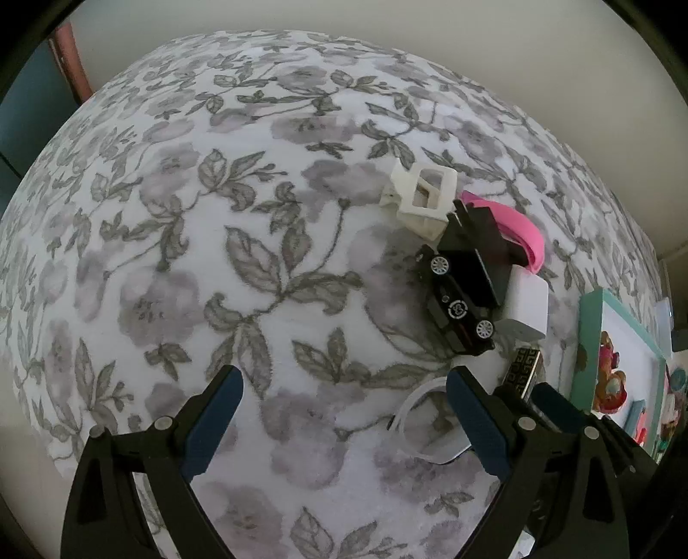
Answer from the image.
- the point at x=174, y=97 z distance from camera: 8.4 in
- the point at x=402, y=471 z distance from camera: 5.3 in
- the point at x=234, y=258 z distance from camera: 6.4 in
- the point at x=277, y=242 z distance from camera: 6.6 in
